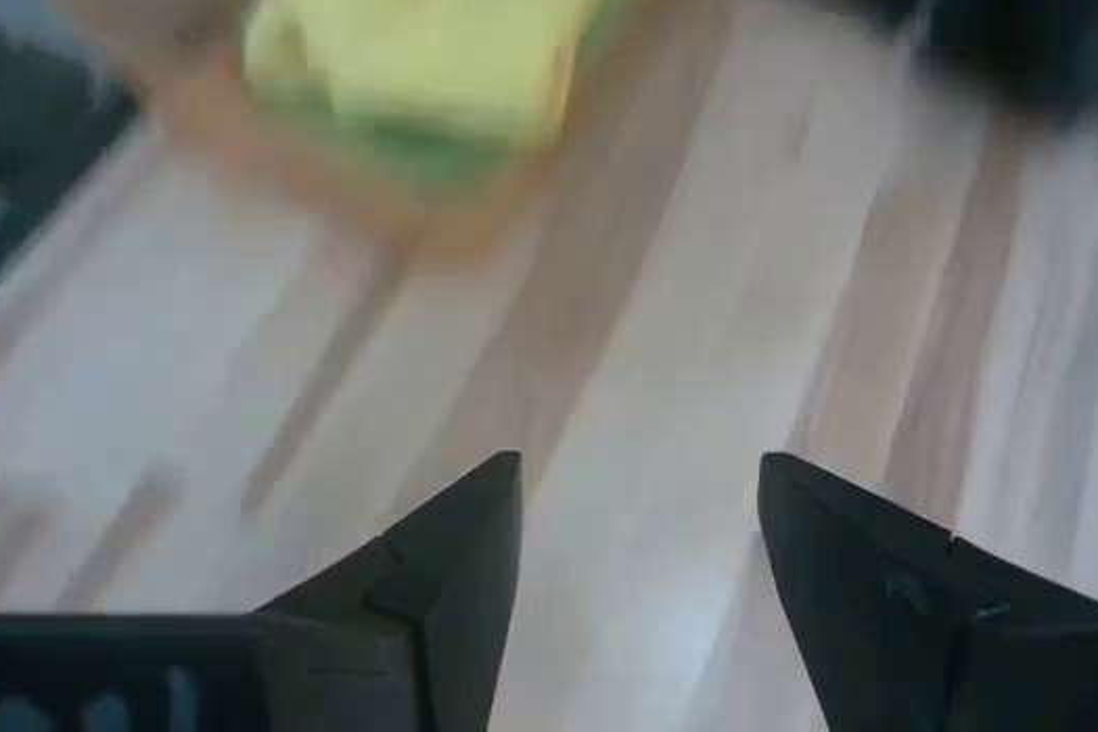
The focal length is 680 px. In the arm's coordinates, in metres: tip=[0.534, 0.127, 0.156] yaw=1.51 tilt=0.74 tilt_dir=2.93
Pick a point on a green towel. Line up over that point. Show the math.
Green towel: pixel (454, 164)
Where the gripper would land: (546, 558)
Offset right in the picture ≈ -0.041 m
Offset up in the picture ≈ 0.128 m
Picture right, in the arm's axes = (cos(yaw), sin(yaw)) = (cos(1.51), sin(1.51)) = (0.061, 0.998)
Picture up, in the arm's axes = (-sin(yaw), cos(yaw)) = (-0.998, 0.061)
Move = offset right · picture right + offset up · picture up = -0.041 · (0.061, 0.998) + 0.128 · (-0.998, 0.061) = (-0.130, -0.033) m
Goal = tip + move = (0.534, 0.127) + (-0.130, -0.033) = (0.404, 0.094) m
Length of the move = √((-0.130)² + (-0.033)²) = 0.134 m
Lined up already (within 0.02 m)? 0.134 ≥ 0.02, so no
